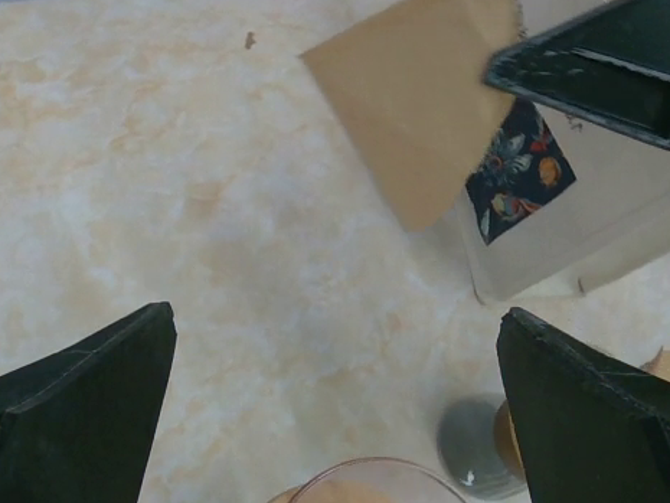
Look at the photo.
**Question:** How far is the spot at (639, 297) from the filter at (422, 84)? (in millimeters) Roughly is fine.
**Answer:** 507 millimetres

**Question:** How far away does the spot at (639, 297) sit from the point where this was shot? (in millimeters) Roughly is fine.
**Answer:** 647 millimetres

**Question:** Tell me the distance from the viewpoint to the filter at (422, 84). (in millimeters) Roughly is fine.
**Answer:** 266 millimetres

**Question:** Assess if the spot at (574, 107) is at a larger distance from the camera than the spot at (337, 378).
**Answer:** no

